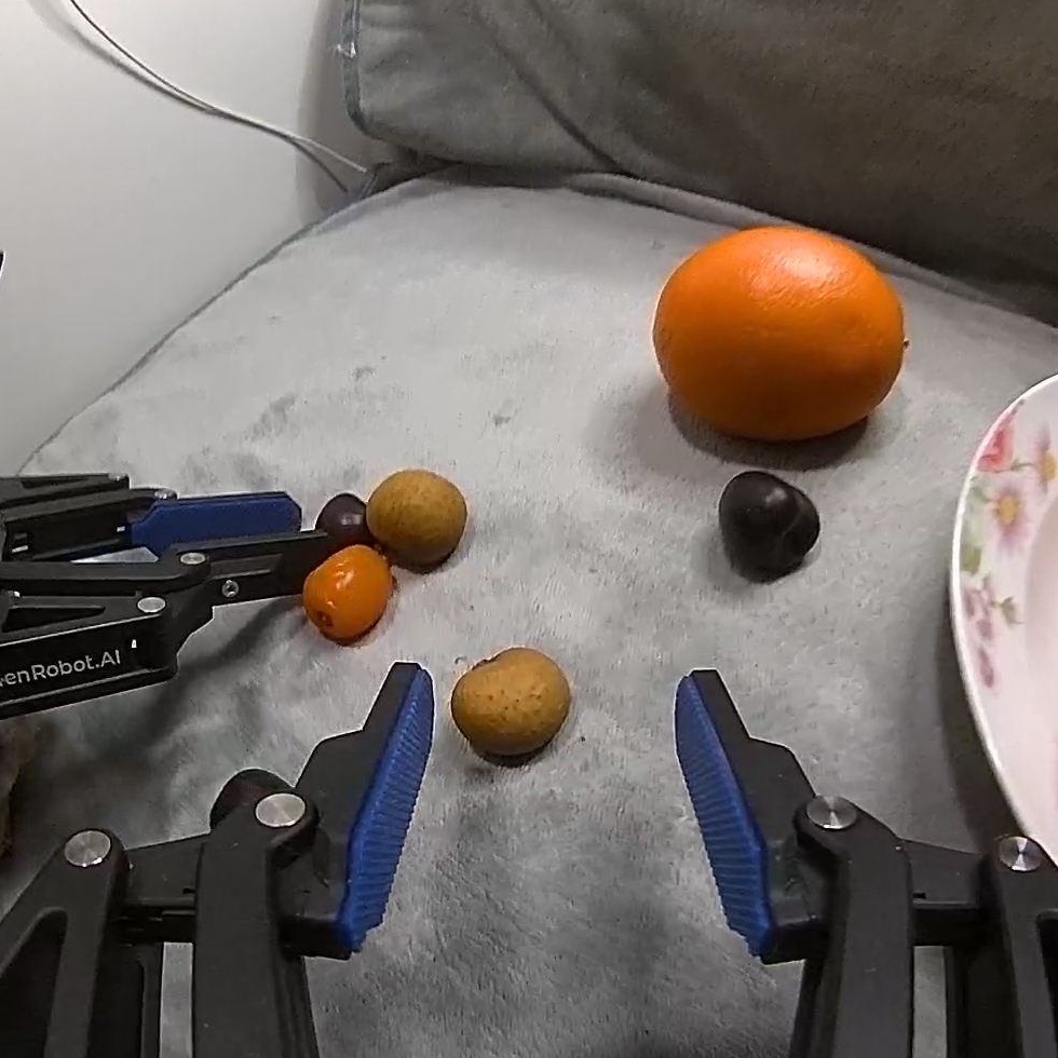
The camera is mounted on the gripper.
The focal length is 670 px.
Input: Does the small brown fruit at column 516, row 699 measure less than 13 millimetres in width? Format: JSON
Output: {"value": false}
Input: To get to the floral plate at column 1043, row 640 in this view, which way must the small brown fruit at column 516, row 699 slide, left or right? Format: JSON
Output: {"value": "right"}
